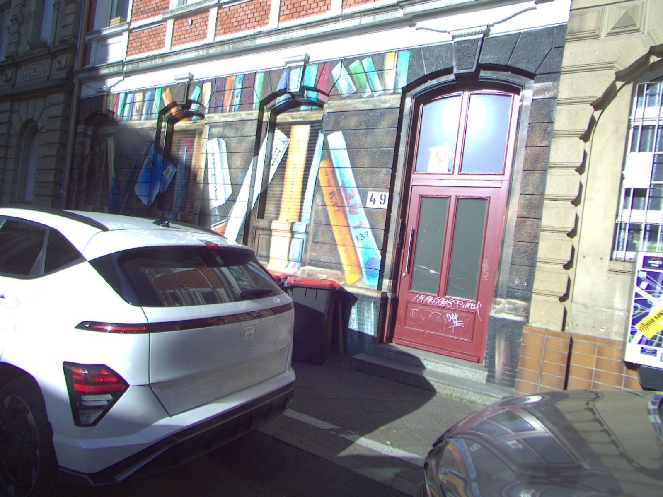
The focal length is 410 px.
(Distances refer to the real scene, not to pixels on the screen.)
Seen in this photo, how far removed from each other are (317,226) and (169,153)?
404cm

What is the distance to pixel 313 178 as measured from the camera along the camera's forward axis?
6.58 metres

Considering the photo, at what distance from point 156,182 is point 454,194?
19.1ft

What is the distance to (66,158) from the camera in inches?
368

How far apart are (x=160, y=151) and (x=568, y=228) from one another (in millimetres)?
7192

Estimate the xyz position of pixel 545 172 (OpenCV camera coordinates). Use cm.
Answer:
(241, -83, 481)

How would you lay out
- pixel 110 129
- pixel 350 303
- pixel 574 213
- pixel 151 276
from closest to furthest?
pixel 151 276 < pixel 574 213 < pixel 350 303 < pixel 110 129

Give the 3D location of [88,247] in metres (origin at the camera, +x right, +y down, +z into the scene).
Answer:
(-1.38, -0.01, 2.24)

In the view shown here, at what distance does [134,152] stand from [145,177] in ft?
2.18

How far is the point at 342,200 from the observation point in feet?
19.6

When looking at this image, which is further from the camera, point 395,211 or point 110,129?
point 110,129

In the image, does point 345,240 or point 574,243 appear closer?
point 574,243

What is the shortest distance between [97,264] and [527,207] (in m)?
4.49

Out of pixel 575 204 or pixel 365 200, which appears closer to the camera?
pixel 575 204

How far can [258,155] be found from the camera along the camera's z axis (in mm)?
6885

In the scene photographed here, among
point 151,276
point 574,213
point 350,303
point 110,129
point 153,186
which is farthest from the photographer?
point 110,129

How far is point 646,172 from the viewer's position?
14.8 ft

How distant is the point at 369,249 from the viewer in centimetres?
577

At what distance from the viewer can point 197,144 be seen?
792 cm

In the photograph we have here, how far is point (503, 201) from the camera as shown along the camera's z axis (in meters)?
5.26

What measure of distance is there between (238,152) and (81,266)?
5.12 metres

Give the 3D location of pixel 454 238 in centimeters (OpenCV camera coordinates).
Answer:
(164, -13, 557)

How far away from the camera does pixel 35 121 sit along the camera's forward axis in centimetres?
1003
